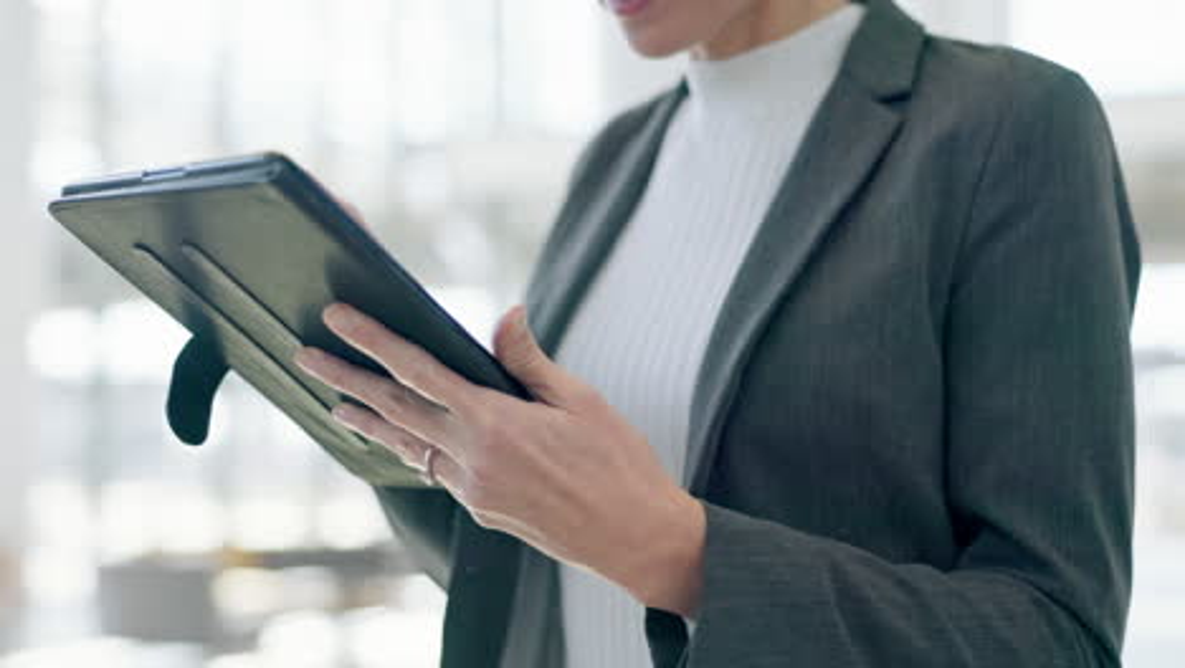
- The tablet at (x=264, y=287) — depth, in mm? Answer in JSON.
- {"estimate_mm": 929}
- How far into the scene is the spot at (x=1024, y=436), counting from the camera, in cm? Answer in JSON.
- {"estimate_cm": 94.8}
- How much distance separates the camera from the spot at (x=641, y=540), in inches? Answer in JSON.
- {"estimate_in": 35.5}
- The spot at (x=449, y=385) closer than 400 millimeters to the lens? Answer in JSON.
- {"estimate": false}
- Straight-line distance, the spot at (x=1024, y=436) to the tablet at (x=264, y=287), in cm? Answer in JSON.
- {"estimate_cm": 35.6}
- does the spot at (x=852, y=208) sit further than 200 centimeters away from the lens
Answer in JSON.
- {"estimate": false}
